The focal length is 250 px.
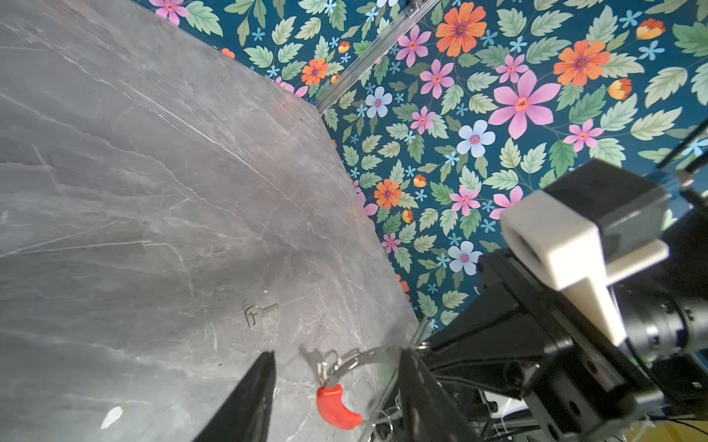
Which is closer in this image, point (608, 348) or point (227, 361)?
point (608, 348)

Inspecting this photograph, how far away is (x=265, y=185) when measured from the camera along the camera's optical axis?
43.6 centimetres

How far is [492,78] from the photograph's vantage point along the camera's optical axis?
61.9 cm

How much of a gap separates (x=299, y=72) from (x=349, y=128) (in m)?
0.218

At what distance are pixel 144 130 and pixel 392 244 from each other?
646mm

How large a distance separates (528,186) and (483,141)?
0.148 m

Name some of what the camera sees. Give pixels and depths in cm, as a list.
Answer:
- red sleeve (336,405): 16.7 cm
- keys (318,364): 35.3 cm

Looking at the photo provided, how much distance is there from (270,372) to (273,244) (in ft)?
1.028

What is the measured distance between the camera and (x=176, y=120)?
351 mm

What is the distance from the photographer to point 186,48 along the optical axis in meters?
0.440

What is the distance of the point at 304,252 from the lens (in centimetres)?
43.7

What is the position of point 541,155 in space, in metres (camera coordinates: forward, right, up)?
(0.582, 0.476, 0.151)

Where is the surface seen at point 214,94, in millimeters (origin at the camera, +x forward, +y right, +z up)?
(441, -222, 215)

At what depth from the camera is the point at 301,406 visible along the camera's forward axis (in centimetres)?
30.4

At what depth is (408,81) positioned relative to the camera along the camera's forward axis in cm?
72.3

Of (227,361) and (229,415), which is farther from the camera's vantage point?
(227,361)

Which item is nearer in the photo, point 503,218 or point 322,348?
point 503,218

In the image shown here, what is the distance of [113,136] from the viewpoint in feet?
0.901
